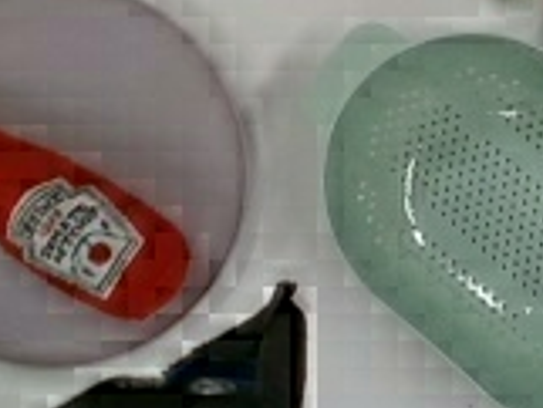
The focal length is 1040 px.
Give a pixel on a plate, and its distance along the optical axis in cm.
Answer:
(52, 166), 50.1 cm

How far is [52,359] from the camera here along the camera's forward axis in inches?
20.31

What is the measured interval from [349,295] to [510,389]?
0.10 meters

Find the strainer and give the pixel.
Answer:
(531, 224)

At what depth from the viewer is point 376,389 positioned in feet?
1.70

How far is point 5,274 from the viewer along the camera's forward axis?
0.52 meters

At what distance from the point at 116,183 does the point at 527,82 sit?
20.3 cm

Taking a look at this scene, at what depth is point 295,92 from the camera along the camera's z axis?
1.707ft

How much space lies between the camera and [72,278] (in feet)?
1.61

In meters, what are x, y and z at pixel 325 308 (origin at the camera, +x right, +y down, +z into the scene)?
(0.027, 0.052, 0.520)

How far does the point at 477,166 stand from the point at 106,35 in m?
0.20

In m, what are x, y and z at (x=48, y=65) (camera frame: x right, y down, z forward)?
(-0.109, -0.068, 0.519)

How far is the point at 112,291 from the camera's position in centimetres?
49.2

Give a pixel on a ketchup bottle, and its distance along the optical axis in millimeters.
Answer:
(32, 224), 491 millimeters

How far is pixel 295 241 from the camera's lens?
0.52 m

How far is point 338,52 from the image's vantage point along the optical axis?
51.8 centimetres

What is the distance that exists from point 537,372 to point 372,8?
0.20 m
